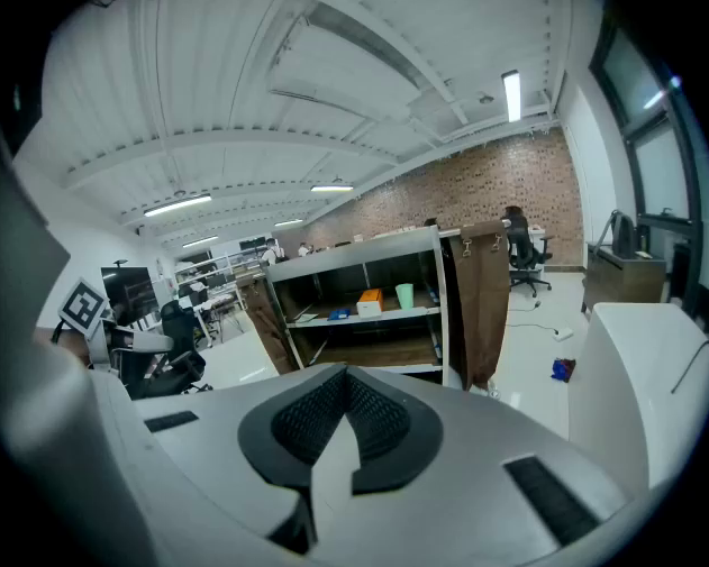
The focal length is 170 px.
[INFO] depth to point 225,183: 2.467 meters
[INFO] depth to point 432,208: 3.320 meters
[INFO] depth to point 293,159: 2.567 meters
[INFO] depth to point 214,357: 2.049 meters
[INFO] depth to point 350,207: 4.955 meters
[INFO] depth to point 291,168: 2.855 meters
